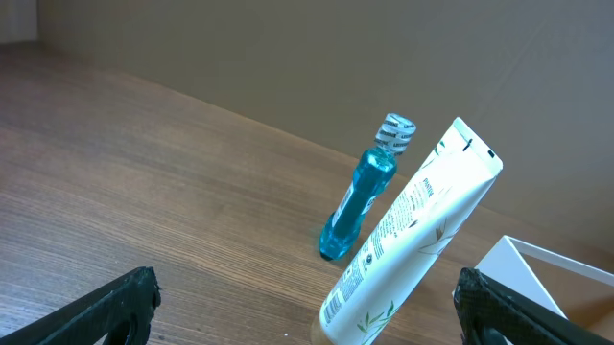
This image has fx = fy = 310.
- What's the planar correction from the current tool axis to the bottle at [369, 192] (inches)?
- right by 2.5 inches / down by 3.3 inches
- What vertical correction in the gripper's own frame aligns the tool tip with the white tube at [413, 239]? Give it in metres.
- down by 0.044 metres
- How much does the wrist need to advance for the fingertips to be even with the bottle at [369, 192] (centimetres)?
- 20.5 centimetres
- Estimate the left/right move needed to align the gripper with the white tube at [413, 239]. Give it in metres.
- right by 0.063 metres
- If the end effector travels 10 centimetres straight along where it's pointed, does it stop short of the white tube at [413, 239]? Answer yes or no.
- no
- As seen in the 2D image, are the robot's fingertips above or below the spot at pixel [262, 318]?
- above
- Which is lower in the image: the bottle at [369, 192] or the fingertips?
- the fingertips
